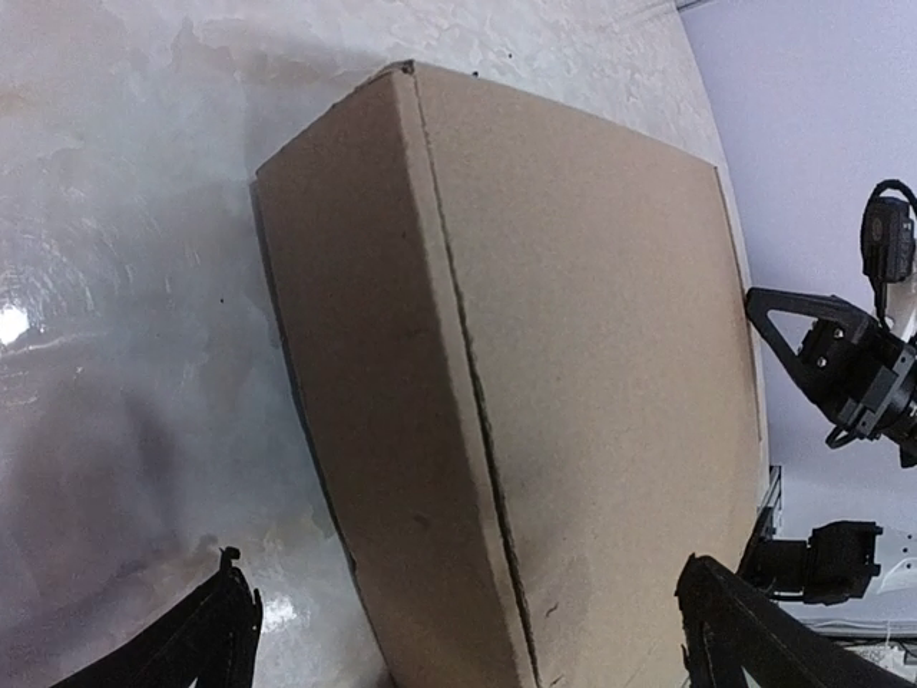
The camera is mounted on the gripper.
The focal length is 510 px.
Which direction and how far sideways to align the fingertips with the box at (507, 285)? right: 9 millimeters
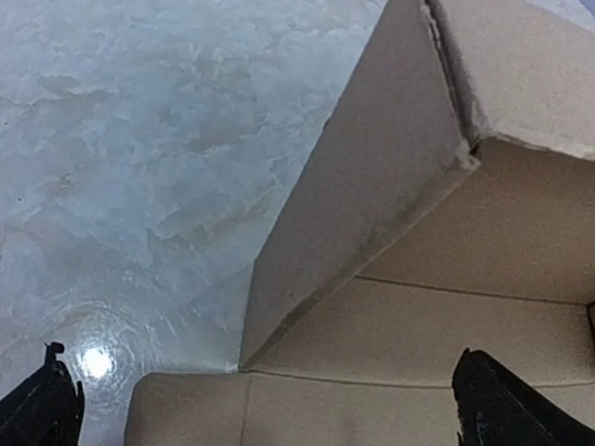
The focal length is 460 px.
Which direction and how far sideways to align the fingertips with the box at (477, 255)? right: 104 millimeters
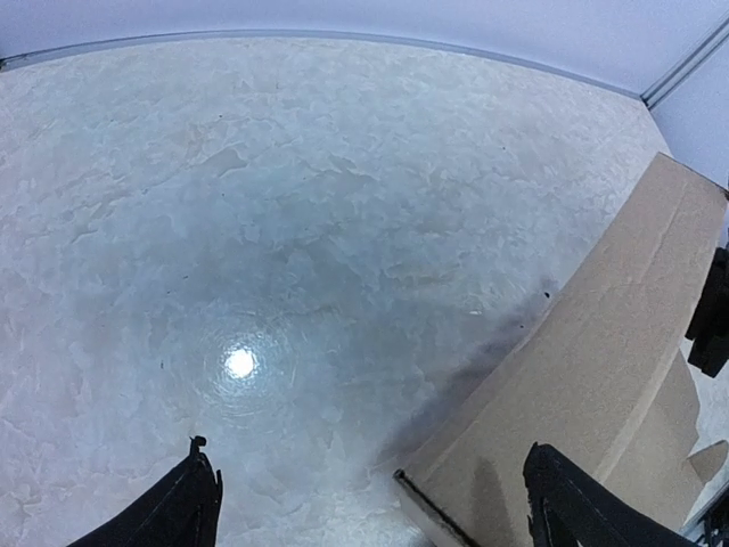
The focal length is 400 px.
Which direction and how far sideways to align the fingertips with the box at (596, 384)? right: 88 millimeters
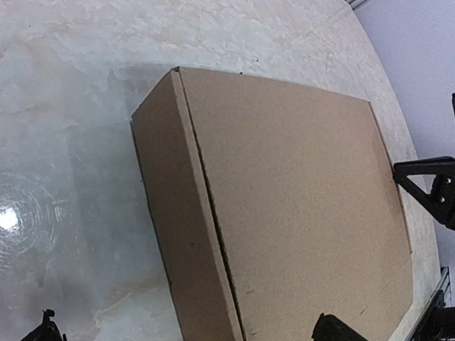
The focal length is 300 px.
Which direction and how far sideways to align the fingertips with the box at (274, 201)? right: 51 millimeters
